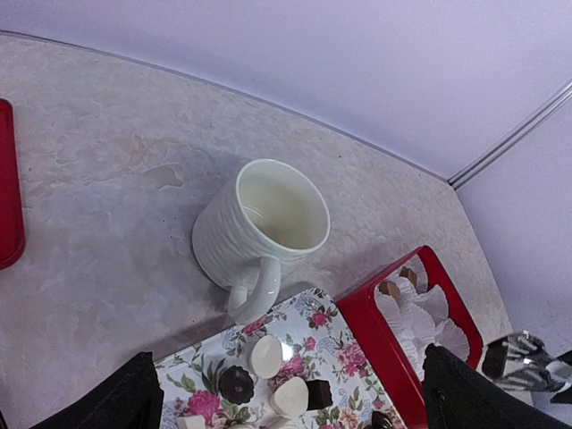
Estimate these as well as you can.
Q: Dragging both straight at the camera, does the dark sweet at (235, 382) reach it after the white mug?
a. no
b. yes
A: a
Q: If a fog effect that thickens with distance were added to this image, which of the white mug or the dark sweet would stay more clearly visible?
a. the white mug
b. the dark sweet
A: b
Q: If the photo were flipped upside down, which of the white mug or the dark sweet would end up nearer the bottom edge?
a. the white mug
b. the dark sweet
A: a
